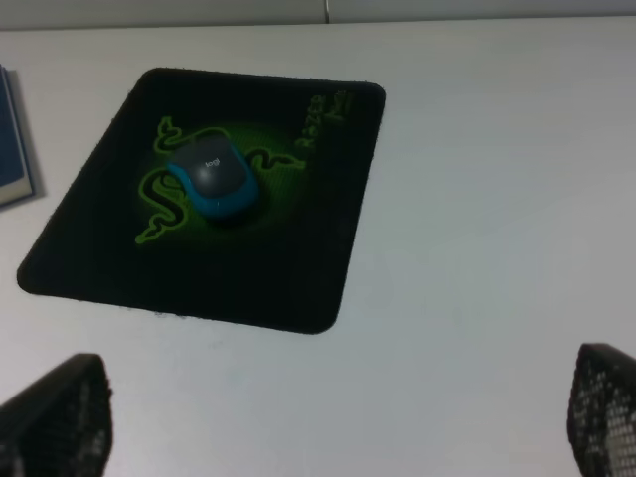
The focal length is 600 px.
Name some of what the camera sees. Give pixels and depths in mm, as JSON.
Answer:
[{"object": "mouse", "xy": [214, 179], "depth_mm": 464}, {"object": "notebook", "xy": [11, 139], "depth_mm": 545}]

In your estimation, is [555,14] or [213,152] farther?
[555,14]

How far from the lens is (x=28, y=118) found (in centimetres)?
58.3

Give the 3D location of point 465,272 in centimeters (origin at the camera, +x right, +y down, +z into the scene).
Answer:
(10.4, 2.4, 43.6)

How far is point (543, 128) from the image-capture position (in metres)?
0.521

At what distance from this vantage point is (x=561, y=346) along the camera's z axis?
396 millimetres

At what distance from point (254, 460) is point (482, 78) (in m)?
0.398

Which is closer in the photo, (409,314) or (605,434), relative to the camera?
(605,434)

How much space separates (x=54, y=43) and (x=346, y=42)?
12.43 inches

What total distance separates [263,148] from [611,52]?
0.342 meters

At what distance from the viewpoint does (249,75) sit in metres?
0.599

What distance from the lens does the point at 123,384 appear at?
0.403m

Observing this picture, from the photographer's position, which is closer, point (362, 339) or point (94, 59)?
point (362, 339)

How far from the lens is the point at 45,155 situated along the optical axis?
0.549 meters

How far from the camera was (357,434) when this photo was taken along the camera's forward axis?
0.370 metres

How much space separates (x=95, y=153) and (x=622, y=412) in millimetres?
517

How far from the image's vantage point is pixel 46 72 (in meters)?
0.628

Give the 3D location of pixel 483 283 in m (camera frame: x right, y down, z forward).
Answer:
(0.115, 0.032, 0.430)
